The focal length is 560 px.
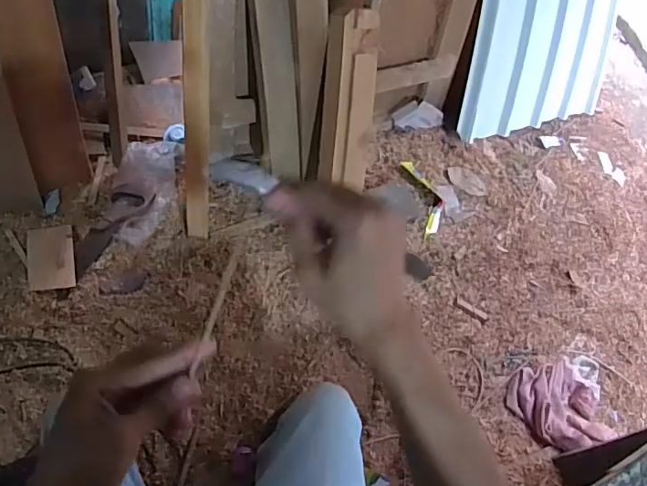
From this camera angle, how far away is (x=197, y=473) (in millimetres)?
1065

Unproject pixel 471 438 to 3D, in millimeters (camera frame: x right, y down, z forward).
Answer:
(111, 136, 372)

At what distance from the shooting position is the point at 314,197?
36.8 centimetres

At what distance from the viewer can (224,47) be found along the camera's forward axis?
1.140 m

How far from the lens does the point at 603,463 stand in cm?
110.8

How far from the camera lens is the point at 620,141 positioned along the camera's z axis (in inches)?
76.18

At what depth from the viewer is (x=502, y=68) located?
5.113ft

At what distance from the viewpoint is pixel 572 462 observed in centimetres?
115.2

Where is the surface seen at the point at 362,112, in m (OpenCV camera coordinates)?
(0.091, -0.277, 1.194)

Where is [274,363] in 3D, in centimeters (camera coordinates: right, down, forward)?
(-10.0, 26.3, 121.3)

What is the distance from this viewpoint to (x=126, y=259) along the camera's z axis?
3.955 ft

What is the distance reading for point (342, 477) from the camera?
0.633 m
